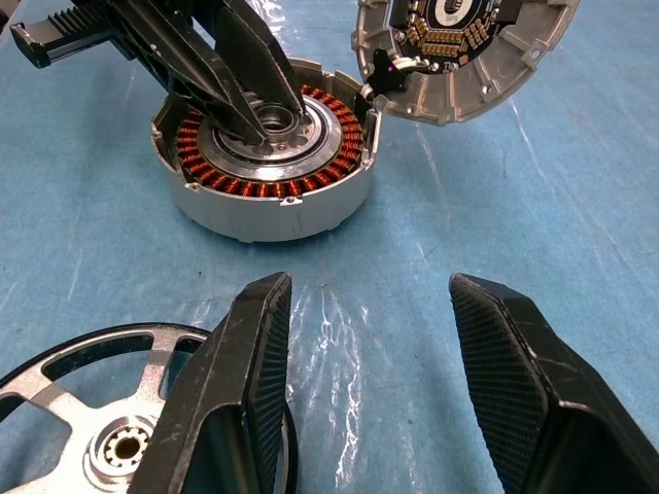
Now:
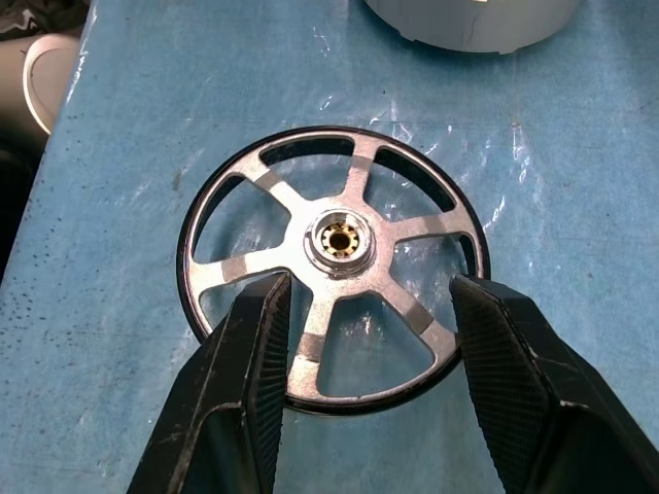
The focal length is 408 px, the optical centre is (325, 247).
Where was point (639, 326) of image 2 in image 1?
[465, 466]
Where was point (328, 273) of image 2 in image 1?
[110, 491]
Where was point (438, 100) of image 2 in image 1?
[251, 273]
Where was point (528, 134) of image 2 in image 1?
[336, 293]
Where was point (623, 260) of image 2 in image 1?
[437, 399]
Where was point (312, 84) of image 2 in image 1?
[129, 274]
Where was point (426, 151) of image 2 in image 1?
hidden
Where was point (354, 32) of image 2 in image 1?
[171, 221]
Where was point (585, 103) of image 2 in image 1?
[380, 258]
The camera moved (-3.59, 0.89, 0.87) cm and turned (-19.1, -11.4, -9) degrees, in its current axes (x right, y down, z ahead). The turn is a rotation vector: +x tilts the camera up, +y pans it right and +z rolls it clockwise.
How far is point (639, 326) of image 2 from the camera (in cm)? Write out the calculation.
In image 1: (465, 466)
Lens distortion: small
Corrected for the turn = (465, 466) rotated by (19.1, 11.4, 9) degrees = (514, 346)
Disparity in x = 514 - 639 = -125 px
Pixels from centre = 514 - 325 = 189 px
Depth = (focal length * move right - pixels from centre * move ahead) / disparity = (408 * (-3.59) - 189 * 0.87) / (-125) = (-1464.72 - 164.43) / (-125) = -1629.15 / (-125) = 13.0 cm
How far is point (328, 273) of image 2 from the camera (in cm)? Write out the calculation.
In image 1: (110, 491)
Lens distortion: small
Corrected for the turn = (110, 491) rotated by (19.1, 11.4, 9) degrees = (203, 298)
Disparity in x = 203 - 328 = -125 px
Pixels from centre = 203 - 325 = -122 px
Depth = (focal length * move right - pixels from centre * move ahead) / disparity = (408 * (-3.59) - (-122) * 0.87) / (-125) = (-1464.72 - (-106.14)) / (-125) = -1358.58 / (-125) = 10.9 cm
